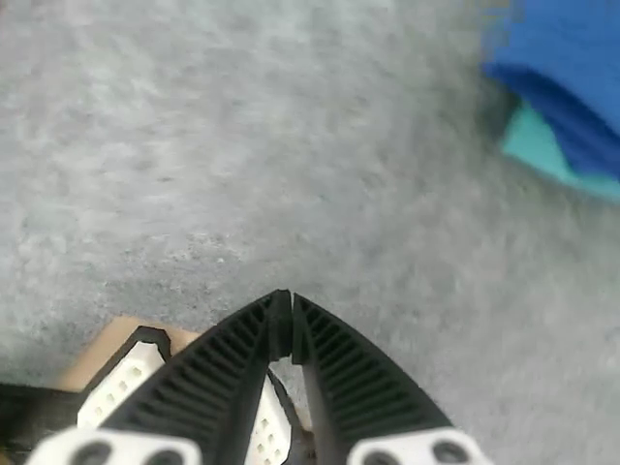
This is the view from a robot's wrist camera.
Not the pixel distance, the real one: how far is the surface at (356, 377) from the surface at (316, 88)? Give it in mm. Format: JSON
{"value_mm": 125}
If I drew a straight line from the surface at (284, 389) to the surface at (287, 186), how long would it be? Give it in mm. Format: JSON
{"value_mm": 113}
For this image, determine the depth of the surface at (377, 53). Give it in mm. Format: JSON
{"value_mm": 177}
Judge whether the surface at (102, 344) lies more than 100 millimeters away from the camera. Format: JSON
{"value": true}
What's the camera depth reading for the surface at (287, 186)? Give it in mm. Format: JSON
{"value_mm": 195}
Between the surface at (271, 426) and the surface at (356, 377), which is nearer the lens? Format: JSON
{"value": "surface at (356, 377)"}
